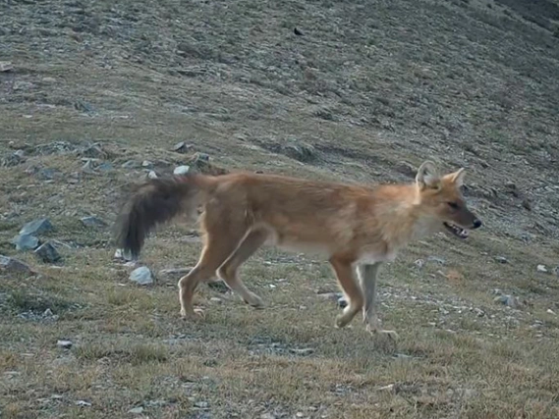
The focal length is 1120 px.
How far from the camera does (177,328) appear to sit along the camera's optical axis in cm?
1083

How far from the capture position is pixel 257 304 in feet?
40.0

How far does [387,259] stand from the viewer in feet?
38.9

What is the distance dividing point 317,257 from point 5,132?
26.9 feet

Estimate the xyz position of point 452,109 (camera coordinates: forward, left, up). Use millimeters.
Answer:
(35204, -5426, 3145)

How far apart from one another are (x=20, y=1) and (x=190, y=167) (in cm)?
1711

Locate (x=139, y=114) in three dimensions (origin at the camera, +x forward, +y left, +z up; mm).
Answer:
(23832, 2990, 2028)

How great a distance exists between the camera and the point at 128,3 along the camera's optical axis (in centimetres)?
3618

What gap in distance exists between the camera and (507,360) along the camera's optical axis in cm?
1086

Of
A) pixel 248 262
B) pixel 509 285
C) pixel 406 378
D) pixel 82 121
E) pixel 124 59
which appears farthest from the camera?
pixel 124 59

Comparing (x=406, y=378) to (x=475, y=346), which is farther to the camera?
(x=475, y=346)

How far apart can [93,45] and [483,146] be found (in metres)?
11.3

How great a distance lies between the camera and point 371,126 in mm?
30432

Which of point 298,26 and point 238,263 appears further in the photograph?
point 298,26

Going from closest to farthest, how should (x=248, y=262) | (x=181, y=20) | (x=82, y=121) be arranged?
(x=248, y=262), (x=82, y=121), (x=181, y=20)

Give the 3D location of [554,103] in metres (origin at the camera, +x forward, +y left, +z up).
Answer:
(40.33, -9.88, 3.81)

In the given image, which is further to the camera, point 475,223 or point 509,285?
point 509,285

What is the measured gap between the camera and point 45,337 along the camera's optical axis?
9951 mm

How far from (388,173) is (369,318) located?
44.7 ft

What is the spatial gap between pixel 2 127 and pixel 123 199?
433 inches

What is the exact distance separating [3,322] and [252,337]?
7.71ft

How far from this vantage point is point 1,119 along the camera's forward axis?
73.7ft

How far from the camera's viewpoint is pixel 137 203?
37.5ft
